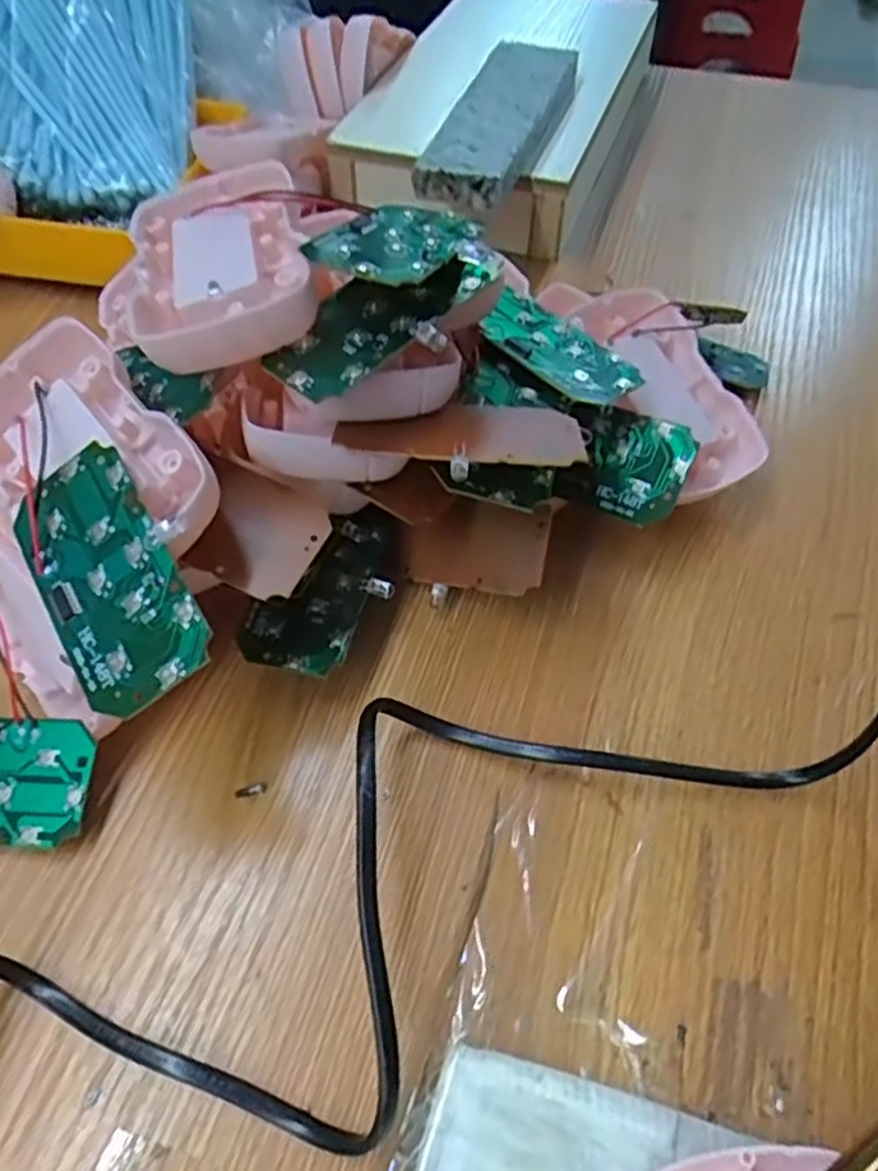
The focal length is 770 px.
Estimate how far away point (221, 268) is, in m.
0.230
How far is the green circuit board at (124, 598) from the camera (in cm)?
20.5
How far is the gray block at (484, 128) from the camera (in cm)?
40.0
